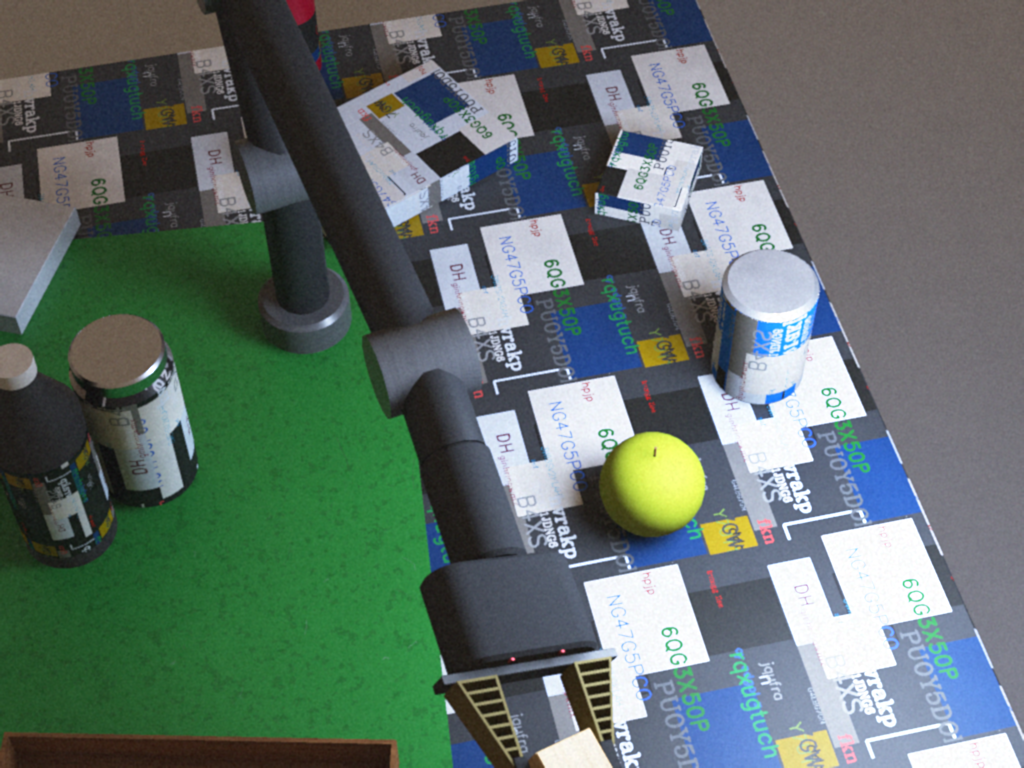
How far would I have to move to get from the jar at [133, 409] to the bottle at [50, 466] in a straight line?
Approx. 0.07 meters.
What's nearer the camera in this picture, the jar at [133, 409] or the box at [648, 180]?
The jar.
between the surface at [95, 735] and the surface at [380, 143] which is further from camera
The surface at [380, 143].
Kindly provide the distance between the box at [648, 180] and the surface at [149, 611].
Approx. 0.57 meters.
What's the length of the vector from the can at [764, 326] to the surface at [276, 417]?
Approx. 0.39 meters.
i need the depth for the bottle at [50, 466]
Approx. 1.23 meters.
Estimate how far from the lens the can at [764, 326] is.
Approx. 1.34 meters.
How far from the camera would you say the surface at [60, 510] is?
Approx. 1.27 meters.
